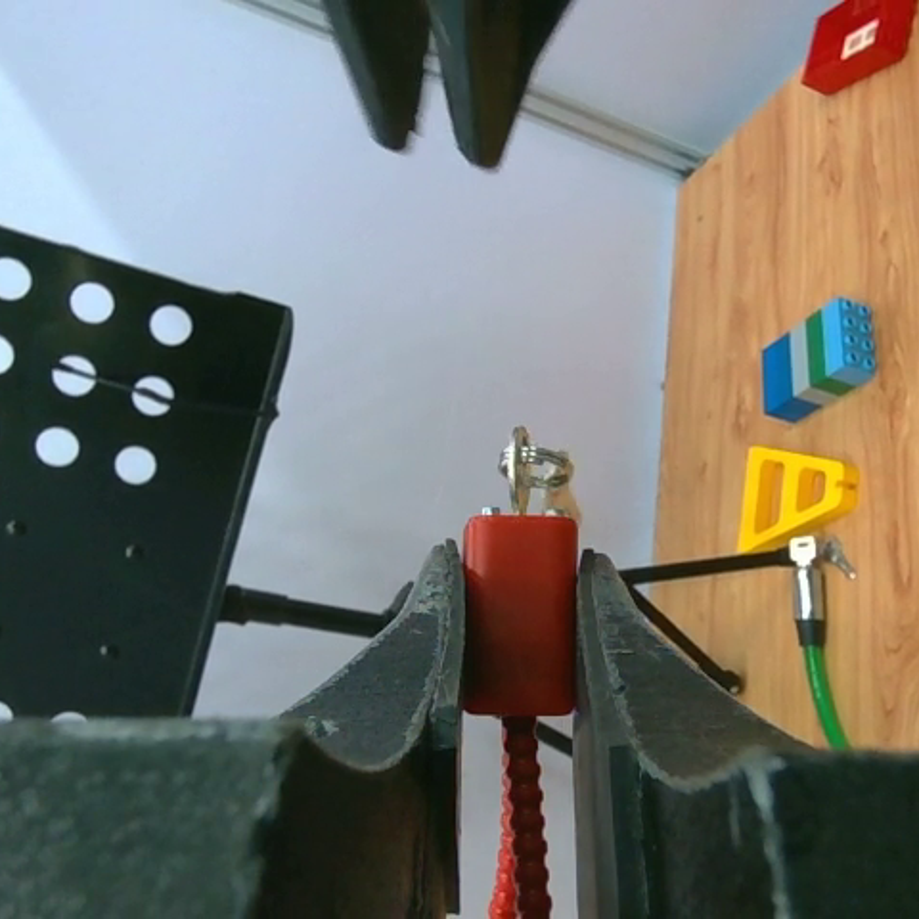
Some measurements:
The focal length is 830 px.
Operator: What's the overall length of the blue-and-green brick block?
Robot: about 10.2 cm
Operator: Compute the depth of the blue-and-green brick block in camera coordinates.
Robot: about 64.9 cm
